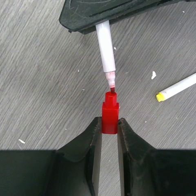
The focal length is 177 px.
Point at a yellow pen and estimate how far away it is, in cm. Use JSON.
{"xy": [194, 78], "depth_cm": 24.1}
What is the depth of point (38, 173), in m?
0.031
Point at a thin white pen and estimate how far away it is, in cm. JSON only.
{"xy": [105, 44], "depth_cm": 12.0}
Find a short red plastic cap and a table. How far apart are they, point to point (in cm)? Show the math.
Short red plastic cap: pixel (110, 111), depth ≈ 13.4 cm
Table: pixel (22, 81), depth ≈ 19.1 cm
Difference across the image ≈ 10.0 cm
Depth difference = 19.1 - 13.4 = 5.7 cm
Total distance = √(difference across the image² + depth difference²) = √(10.0² + 5.7²) = 11.5 cm
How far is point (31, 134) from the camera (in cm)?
21.5
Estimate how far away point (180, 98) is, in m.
0.256
